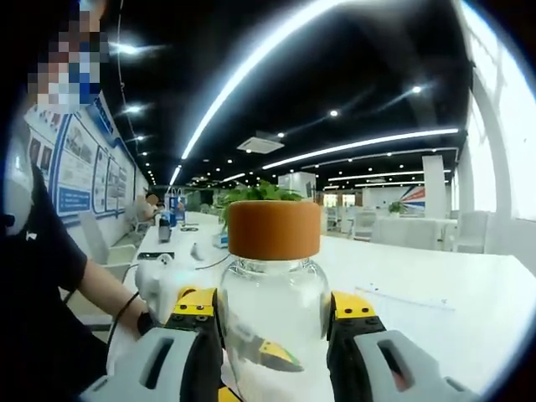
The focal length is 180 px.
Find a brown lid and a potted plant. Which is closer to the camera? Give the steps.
Brown lid: pixel (269, 230), depth ≈ 7.4 cm
Potted plant: pixel (397, 208), depth ≈ 279.2 cm
Compare the depths: 7.4 < 279.2
Closer: brown lid
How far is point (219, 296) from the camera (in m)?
0.085
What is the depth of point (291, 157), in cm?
482.4
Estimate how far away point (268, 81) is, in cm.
219.3
